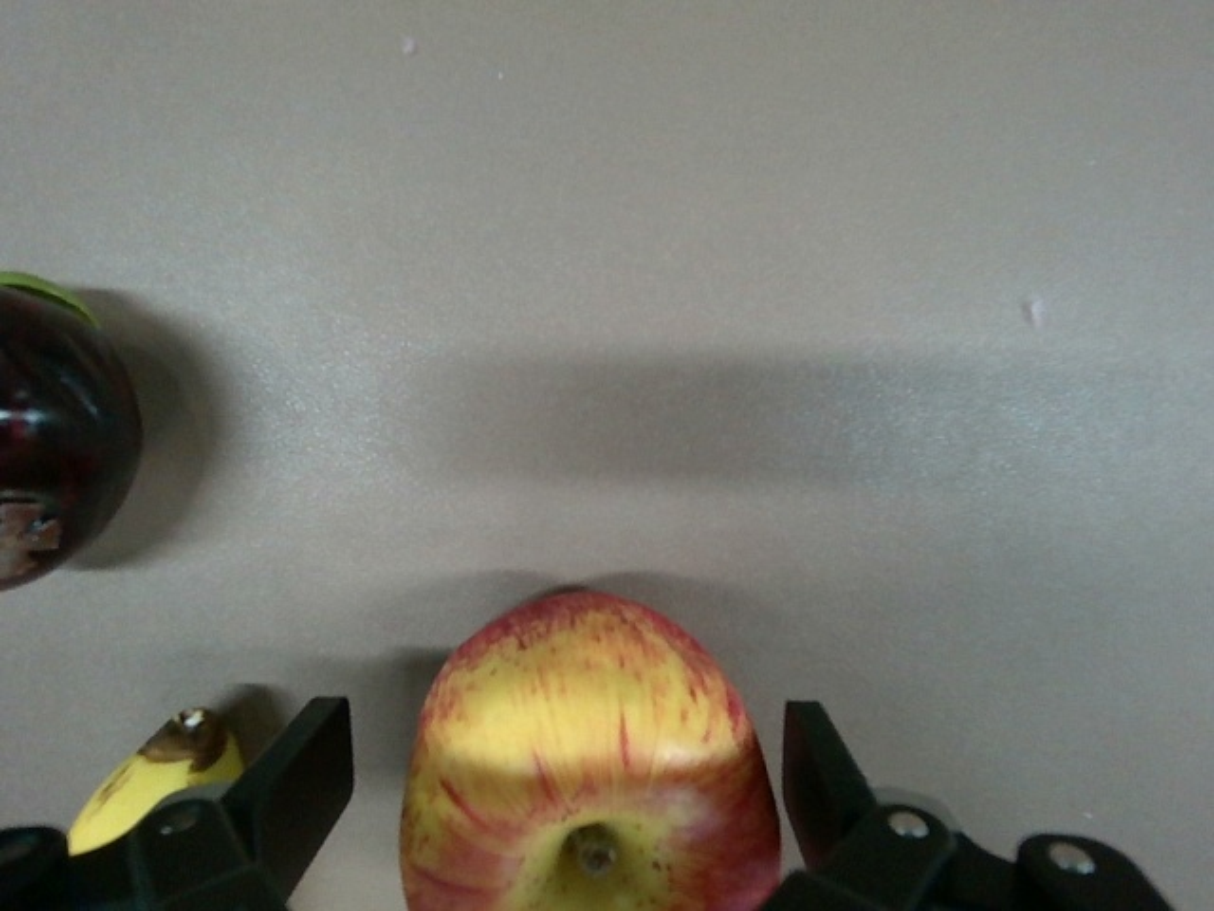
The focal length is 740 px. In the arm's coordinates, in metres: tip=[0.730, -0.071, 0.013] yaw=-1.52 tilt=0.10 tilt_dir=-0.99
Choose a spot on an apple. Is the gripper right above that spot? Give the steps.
Apple: pixel (590, 760)
Where the gripper would land: (566, 741)
Offset right in the image: about 0.003 m
Offset up in the image: about 0.017 m (measured parallel to the ground, though from here the point appears below the landing spot)
Image right, in the arm's axes = (cos(yaw), sin(yaw)) = (cos(-1.52), sin(-1.52)) = (0.051, -0.999)
Image up, in the arm's axes = (-sin(yaw), cos(yaw)) = (0.999, 0.051)
Move = offset right * image right + offset up * image up = 0.003 * (0.051, -0.999) + 0.017 * (0.999, 0.051) = (0.017, -0.002) m
New position = tip + move = (0.730, -0.071) + (0.017, -0.002) = (0.747, -0.073) m
Length of the move = sqrt(0.017^2 + (-0.002)^2) = 0.017 m
Lined up (within 0.02 m)? 0.017 < 0.02, so yes
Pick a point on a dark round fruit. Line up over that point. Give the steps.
Dark round fruit: pixel (48, 456)
Where the gripper would land: (566, 741)
Offset right in the image: about -0.092 m
Offset up in the image: about 0.066 m
Image right, in the arm's axes = (cos(yaw), sin(yaw)) = (cos(-1.52), sin(-1.52)) = (0.051, -0.999)
Image up, in the arm's axes = (-sin(yaw), cos(yaw)) = (0.999, 0.051)
Move = offset right * image right + offset up * image up = -0.092 * (0.051, -0.999) + 0.066 * (0.999, 0.051) = (0.061, 0.095) m
New position = tip + move = (0.730, -0.071) + (0.061, 0.095) = (0.791, 0.024) m
Length of the move = sqrt(0.061^2 + 0.095^2) = 0.113 m
Lined up before the move (within 0.02 m)? 0.113 >= 0.02, so no
